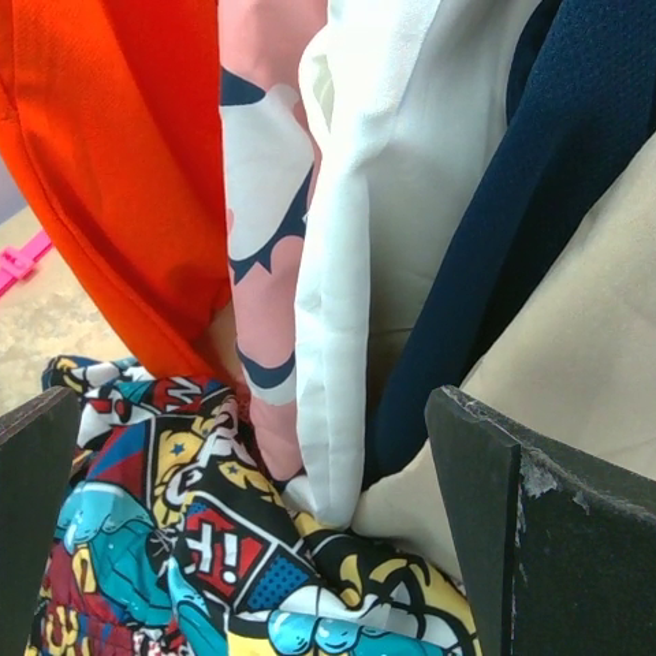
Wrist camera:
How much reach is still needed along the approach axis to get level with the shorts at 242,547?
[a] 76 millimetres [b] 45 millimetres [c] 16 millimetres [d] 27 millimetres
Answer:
d
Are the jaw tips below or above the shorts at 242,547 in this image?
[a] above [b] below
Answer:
a
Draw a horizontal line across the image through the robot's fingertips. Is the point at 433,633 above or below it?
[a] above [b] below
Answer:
b
